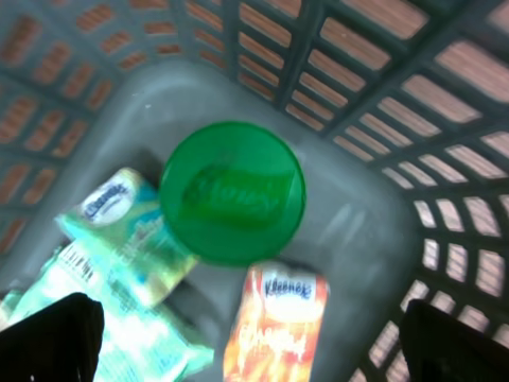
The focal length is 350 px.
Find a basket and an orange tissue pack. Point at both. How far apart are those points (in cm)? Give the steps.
Basket: pixel (501, 106), depth ≈ 10.3 cm
Orange tissue pack: pixel (273, 319), depth ≈ 21.0 cm
Offset across the image ≈ 12.0 cm
Depth offset = 21.0 - 10.3 = 10.7 cm
Straight-line distance = sqrt(offset across the image^2 + depth offset^2) = sqrt(12.0^2 + 10.7^2) = 16.1 cm
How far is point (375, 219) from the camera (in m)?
0.24
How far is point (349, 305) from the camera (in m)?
0.24
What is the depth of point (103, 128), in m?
0.23
